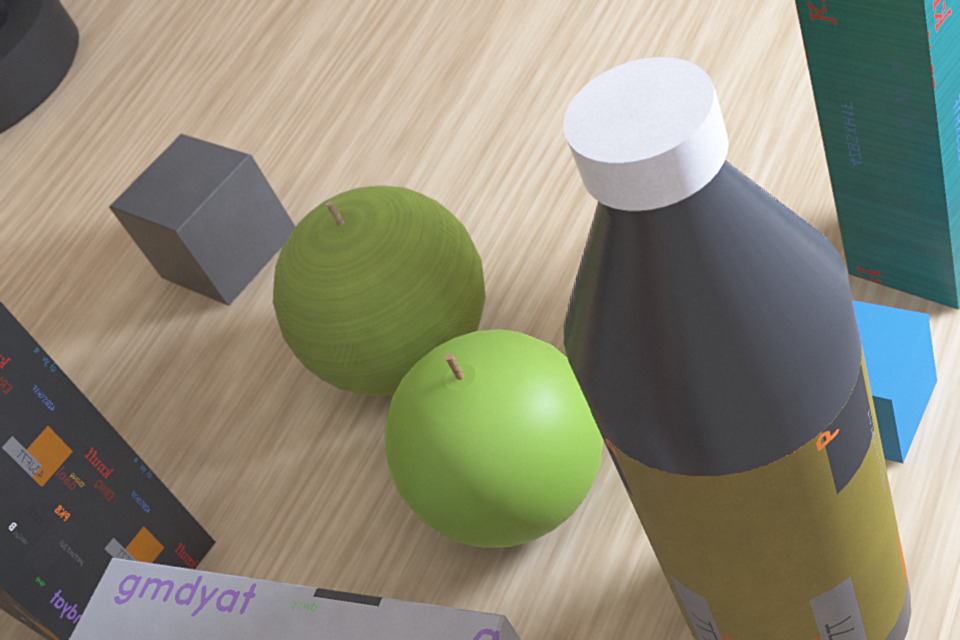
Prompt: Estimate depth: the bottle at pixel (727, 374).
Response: 27.3 centimetres.

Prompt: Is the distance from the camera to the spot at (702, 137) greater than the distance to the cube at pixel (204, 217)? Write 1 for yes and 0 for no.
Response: 0

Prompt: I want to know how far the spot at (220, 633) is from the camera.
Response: 35.7 centimetres.

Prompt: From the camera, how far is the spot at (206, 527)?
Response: 49.4 centimetres.

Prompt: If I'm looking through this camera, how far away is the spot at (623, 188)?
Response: 25.4 centimetres.

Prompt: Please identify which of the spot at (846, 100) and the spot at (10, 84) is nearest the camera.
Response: The spot at (846, 100).

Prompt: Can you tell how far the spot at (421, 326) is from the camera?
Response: 46.0 centimetres.

